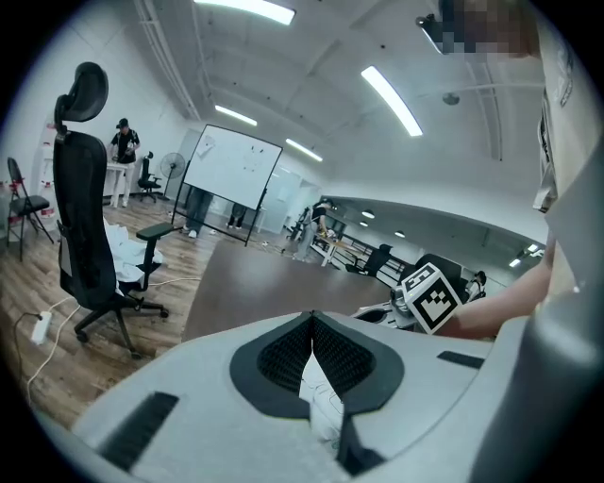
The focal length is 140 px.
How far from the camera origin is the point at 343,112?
2.648 meters

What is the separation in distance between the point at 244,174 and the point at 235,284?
1723 mm

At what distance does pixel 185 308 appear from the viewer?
90.9 cm

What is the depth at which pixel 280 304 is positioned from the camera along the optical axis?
0.369 meters

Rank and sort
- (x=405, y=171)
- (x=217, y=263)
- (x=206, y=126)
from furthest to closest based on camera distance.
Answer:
1. (x=405, y=171)
2. (x=206, y=126)
3. (x=217, y=263)

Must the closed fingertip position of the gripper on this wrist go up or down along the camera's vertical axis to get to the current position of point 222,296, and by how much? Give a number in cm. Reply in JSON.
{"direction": "down", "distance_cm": 7.3}

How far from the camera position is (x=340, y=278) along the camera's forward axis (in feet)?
2.563

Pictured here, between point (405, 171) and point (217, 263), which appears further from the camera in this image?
point (405, 171)

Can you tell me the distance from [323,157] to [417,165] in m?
3.357

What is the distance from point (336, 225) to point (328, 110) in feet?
12.739

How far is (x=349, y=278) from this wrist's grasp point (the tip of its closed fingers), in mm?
813

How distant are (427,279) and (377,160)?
176.69 inches

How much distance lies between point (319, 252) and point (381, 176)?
3.021 meters

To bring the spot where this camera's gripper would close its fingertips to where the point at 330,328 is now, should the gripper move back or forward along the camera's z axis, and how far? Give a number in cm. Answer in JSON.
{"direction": "back", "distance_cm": 2.5}

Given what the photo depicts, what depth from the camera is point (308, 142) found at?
4.367m

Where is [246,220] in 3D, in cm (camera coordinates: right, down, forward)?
(-210.5, -77.7, 467.8)

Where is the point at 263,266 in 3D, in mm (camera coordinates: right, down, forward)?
(-174, 94, 548)

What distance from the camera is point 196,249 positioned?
70.26 inches

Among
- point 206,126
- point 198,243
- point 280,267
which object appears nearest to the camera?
point 280,267

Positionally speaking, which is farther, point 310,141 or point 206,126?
point 310,141

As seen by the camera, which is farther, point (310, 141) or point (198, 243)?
point (310, 141)

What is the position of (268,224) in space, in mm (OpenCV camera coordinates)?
(-1414, -673, 5012)

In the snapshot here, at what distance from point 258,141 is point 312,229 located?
6.563ft

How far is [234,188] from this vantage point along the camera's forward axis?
5.471 ft

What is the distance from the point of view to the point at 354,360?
0.218 ft

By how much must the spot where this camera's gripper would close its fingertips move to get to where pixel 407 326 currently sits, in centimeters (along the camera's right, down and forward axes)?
(12.9, 6.3, 4.7)

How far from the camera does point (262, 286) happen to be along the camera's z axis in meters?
0.416
